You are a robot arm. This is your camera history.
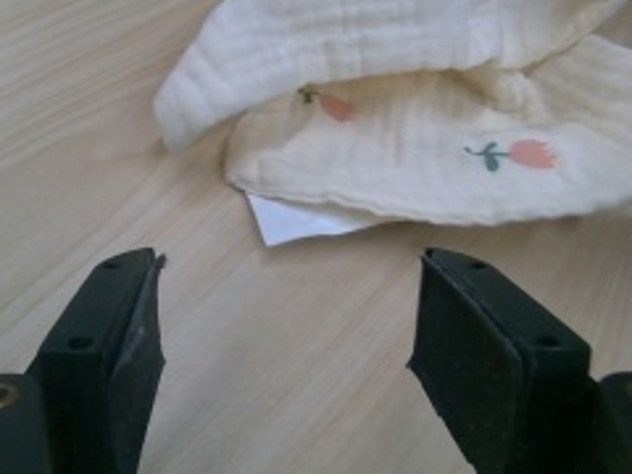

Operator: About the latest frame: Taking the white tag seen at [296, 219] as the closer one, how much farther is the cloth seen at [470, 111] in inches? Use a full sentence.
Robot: The additional distance from the camera to the cloth seen at [470, 111], beyond the white tag seen at [296, 219], is 1.8 in.
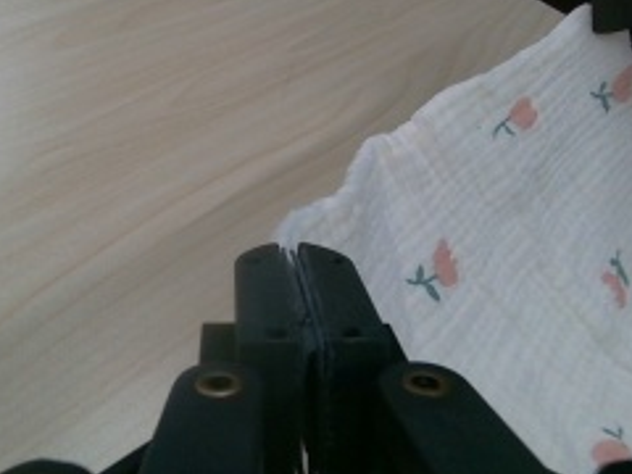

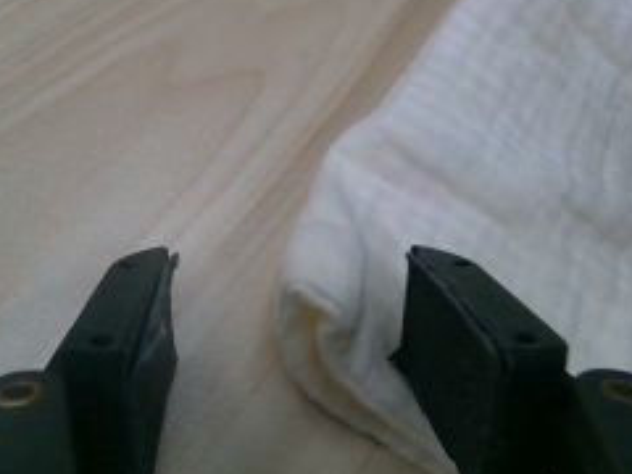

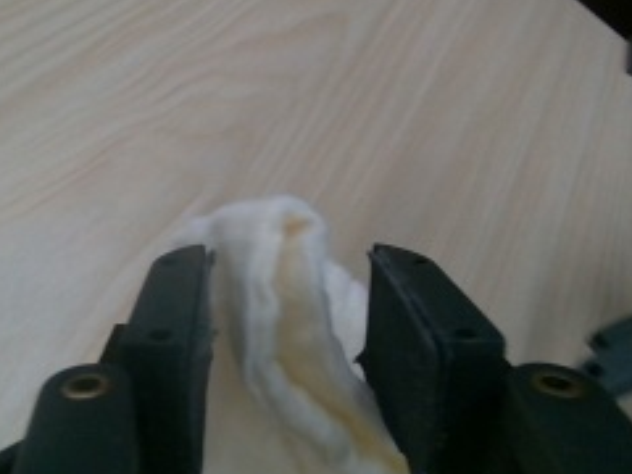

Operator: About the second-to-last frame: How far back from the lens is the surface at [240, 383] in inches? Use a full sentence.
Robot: The distance from the camera to the surface at [240, 383] is 4.2 in.
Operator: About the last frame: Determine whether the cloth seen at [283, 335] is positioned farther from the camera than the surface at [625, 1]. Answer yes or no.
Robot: no
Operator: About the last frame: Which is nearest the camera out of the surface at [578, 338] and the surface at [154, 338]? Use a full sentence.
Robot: Comparing the surface at [578, 338] with the surface at [154, 338], the nearer to the camera is the surface at [154, 338].
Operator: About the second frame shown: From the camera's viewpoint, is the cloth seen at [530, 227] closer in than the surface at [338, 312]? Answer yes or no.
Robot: no
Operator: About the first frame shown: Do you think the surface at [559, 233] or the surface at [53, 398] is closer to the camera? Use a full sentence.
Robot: Between the surface at [559, 233] and the surface at [53, 398], the one more in the foreground is the surface at [53, 398].
